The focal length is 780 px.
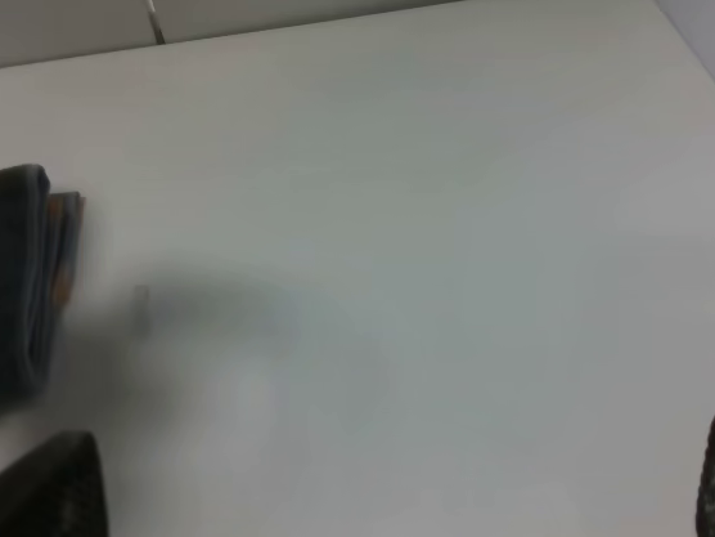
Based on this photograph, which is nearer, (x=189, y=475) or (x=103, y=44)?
(x=189, y=475)

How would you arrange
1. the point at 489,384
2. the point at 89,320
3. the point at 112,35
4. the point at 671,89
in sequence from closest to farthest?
the point at 489,384, the point at 89,320, the point at 671,89, the point at 112,35

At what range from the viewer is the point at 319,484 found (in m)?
0.398

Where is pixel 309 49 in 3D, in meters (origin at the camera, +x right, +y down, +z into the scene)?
(-0.040, -0.181, 0.655)

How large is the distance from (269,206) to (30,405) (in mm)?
194

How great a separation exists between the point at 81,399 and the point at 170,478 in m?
0.075

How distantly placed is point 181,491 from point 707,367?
0.945 feet

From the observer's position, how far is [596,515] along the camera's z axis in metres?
0.376

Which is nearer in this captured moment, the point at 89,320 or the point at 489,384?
the point at 489,384

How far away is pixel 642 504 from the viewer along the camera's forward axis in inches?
14.89

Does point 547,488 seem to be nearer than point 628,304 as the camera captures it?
Yes

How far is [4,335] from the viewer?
44.9 cm

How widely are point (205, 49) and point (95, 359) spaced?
31.2 cm

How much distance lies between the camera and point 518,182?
53.6 cm

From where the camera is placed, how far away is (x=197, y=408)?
43.3 centimetres

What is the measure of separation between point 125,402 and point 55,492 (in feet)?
1.192

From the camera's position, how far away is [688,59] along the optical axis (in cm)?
61.5

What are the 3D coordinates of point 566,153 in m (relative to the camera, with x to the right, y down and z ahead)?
(0.147, -0.081, 0.552)

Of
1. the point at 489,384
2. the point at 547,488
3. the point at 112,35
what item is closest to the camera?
the point at 547,488

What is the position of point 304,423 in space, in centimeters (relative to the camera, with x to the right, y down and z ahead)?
(-2.9, 8.3, 42.3)

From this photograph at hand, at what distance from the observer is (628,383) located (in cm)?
42.4

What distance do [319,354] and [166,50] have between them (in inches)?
13.52

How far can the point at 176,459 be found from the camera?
41.4cm
